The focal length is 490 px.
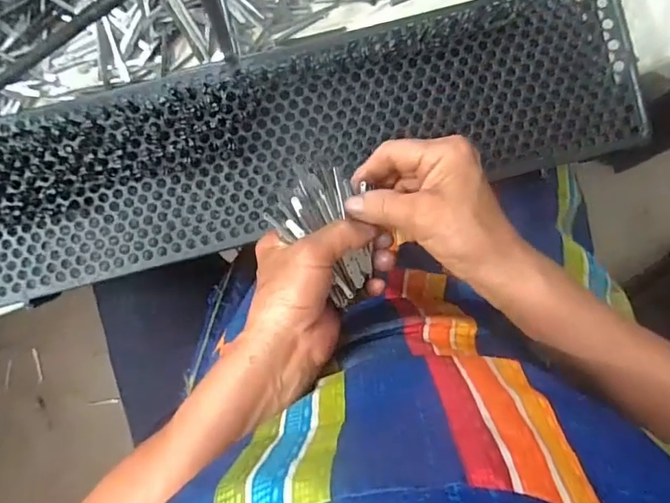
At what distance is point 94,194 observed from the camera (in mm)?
374

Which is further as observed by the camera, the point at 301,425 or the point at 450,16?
the point at 450,16

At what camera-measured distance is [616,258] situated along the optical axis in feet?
3.598

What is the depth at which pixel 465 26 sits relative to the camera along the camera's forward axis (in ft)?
1.281

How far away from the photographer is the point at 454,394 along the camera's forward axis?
0.253m

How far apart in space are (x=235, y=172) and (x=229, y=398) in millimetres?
176

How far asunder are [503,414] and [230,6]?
0.388 meters

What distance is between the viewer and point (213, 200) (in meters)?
0.384

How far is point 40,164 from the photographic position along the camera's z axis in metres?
0.364

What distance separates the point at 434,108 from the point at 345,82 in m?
0.075

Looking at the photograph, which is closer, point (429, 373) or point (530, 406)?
point (530, 406)

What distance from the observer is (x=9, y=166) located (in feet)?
1.178

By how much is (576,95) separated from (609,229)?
78.4 centimetres

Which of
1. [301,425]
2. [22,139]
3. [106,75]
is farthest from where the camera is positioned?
[106,75]

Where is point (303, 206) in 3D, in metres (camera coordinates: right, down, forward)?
(-0.022, -0.031, 0.334)

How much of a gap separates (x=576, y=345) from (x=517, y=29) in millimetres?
254

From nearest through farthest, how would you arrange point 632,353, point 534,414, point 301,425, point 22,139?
point 534,414 → point 301,425 → point 632,353 → point 22,139

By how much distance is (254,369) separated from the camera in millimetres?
298

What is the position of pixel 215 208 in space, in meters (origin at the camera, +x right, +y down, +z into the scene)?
(-0.096, -0.035, 0.384)

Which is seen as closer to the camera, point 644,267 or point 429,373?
point 429,373

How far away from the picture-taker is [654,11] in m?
0.462

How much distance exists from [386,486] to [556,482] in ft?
0.204

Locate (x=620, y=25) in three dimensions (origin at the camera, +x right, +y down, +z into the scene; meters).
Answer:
(0.230, -0.183, 0.401)
